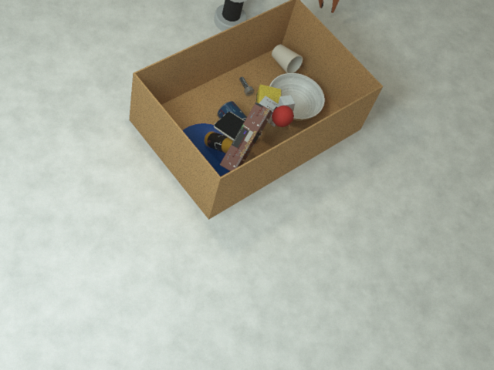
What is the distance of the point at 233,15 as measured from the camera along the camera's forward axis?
2.506 meters

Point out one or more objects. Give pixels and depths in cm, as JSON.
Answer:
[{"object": "bowl", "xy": [301, 94], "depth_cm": 245.8}, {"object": "box", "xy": [246, 137], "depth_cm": 210.8}]

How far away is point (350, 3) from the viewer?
8.938ft

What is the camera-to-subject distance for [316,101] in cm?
243.5

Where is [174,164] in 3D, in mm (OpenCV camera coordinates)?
(-203, -58, 2182)

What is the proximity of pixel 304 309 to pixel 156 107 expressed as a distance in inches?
26.65

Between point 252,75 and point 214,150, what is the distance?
325 millimetres

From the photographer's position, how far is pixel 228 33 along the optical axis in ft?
7.471

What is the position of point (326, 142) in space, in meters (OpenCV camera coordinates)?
(0.240, -0.126, 2.323)

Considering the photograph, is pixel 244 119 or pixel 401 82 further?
pixel 401 82

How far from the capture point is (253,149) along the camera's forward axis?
232.2 centimetres

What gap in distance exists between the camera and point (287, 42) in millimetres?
2526

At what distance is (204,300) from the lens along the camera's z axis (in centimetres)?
204.5

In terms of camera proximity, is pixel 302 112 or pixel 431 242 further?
pixel 302 112

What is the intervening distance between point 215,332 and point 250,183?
1.404ft

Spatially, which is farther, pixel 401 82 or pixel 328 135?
pixel 401 82

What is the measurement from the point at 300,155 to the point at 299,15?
0.467m

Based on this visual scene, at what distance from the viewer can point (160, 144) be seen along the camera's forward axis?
2.195 metres
